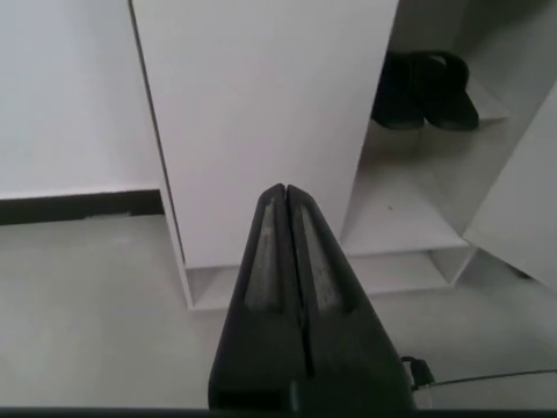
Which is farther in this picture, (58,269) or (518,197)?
(58,269)

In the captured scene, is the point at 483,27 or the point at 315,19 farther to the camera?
the point at 483,27

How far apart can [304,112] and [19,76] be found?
1.634 feet

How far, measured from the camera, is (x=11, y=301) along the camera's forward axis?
67.6 cm

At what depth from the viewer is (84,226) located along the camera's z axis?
0.807 metres

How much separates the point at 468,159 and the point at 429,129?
0.489 feet

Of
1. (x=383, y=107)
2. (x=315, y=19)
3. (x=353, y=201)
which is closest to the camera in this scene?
(x=315, y=19)

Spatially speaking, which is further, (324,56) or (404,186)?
(404,186)

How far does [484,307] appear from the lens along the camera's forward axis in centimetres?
73.4

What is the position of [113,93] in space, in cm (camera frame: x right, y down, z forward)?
(-28.7, -20.0, 64.6)

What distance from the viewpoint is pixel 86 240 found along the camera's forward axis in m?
0.786

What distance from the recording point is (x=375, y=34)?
1.220 feet

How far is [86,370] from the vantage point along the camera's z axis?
599 millimetres

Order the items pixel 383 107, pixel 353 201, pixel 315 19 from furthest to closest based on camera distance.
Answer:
pixel 353 201 > pixel 383 107 > pixel 315 19

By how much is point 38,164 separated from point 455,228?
0.777 meters

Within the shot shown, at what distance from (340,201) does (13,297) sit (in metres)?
0.625

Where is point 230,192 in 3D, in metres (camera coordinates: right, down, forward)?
(-0.061, -0.022, 0.480)

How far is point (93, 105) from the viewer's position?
0.653 metres

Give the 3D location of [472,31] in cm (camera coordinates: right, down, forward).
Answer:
(30.8, -28.1, 62.6)

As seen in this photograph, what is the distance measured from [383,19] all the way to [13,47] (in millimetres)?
552

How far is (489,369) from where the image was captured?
2.123 feet

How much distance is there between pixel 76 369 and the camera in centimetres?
59.9

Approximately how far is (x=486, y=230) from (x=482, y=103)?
0.192 meters
